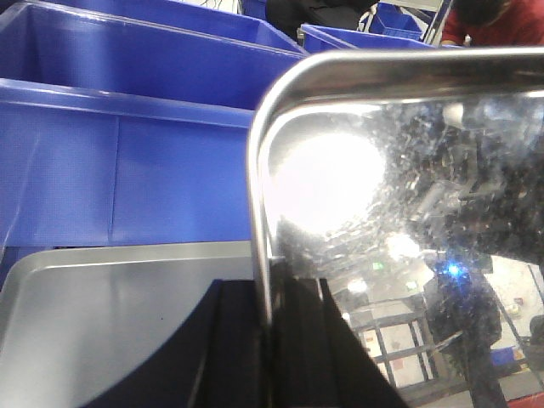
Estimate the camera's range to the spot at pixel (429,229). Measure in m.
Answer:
0.162 m
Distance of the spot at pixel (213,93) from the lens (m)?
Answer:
0.692 m
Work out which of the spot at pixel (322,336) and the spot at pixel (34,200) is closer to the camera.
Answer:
the spot at pixel (322,336)
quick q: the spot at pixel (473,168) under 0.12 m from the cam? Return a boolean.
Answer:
false
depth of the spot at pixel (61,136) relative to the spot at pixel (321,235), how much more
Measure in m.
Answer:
0.207 m
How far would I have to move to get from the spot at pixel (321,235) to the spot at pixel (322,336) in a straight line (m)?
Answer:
0.061 m
